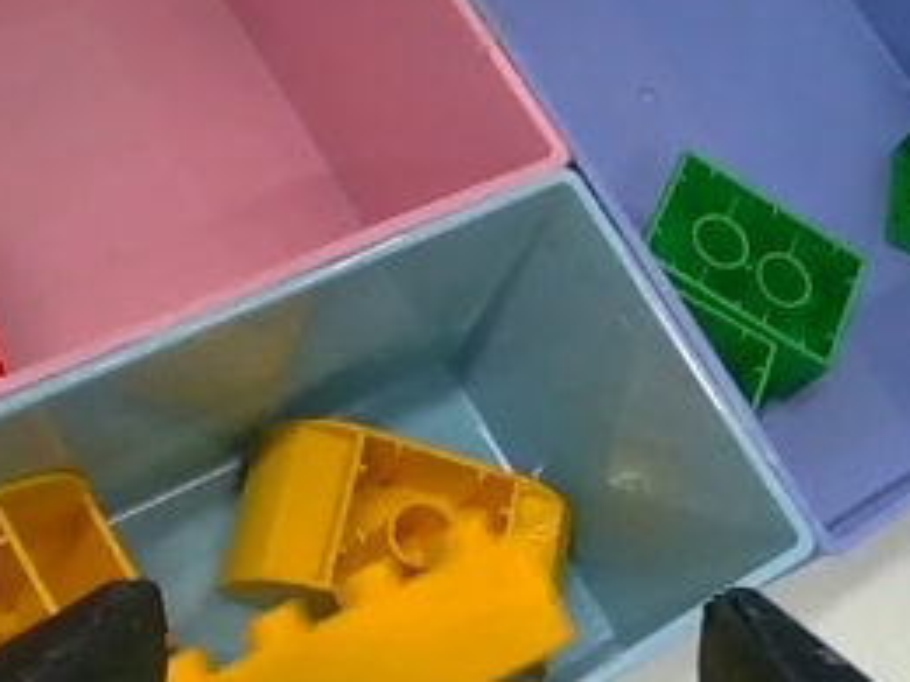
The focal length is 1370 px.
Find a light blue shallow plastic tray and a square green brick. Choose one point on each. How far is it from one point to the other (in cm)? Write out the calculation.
Light blue shallow plastic tray: pixel (498, 334), depth ≈ 25.8 cm
Square green brick: pixel (754, 264), depth ≈ 29.9 cm
Offset in the image plane ≈ 6.0 cm
Depth offset = 29.9 - 25.8 = 4.1 cm
Total distance = √(offset in the image plane² + depth offset²) = √(6.0² + 4.1²) = 7.3 cm
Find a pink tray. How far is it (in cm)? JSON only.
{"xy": [201, 71], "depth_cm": 28.6}
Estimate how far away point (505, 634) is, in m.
0.214
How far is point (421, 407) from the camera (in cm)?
27.4
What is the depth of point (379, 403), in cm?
26.9
